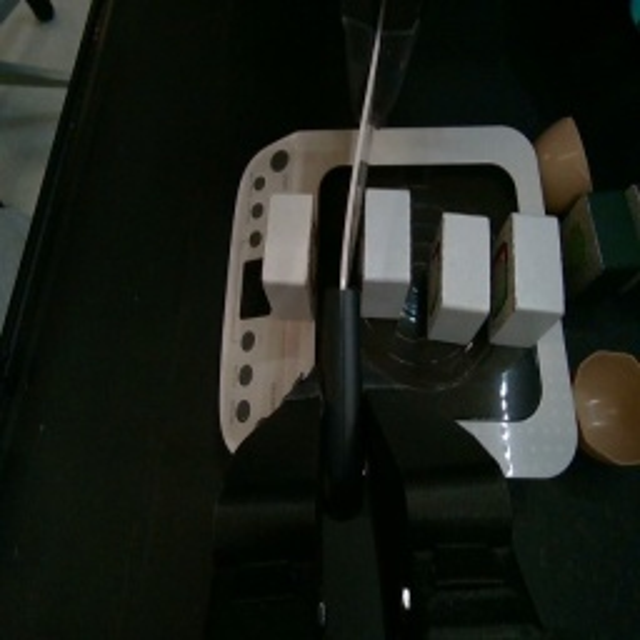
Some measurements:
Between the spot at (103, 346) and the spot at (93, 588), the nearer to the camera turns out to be the spot at (93, 588).
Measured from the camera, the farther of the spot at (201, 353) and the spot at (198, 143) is the spot at (198, 143).
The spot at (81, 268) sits 28 centimeters from the camera.
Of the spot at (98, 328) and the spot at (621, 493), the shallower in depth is the spot at (621, 493).
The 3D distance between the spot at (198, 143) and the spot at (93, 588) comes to 23 centimeters.
